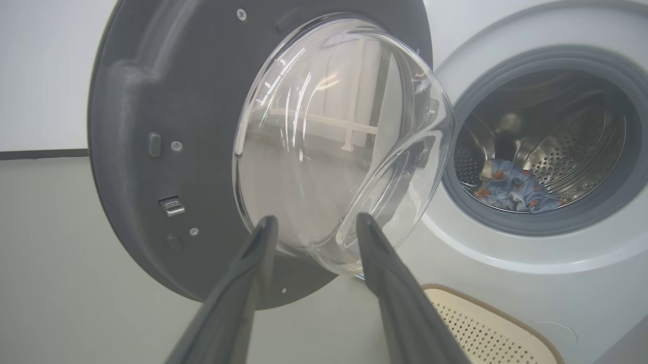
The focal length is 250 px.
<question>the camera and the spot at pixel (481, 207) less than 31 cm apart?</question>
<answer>No</answer>
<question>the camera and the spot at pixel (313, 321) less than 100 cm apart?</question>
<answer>Yes</answer>
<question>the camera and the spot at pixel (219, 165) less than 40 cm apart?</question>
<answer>Yes</answer>
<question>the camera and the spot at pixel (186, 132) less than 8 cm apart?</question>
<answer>No</answer>
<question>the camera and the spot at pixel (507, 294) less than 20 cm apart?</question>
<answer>No</answer>
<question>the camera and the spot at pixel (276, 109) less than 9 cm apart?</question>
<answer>No</answer>
